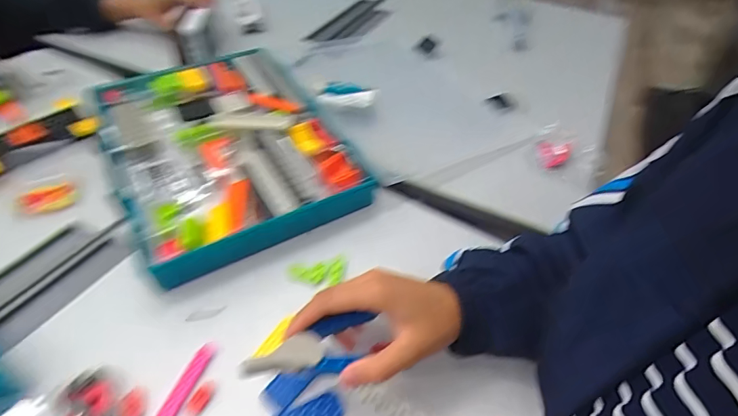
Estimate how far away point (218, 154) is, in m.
0.522
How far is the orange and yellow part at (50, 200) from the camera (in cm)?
48.9
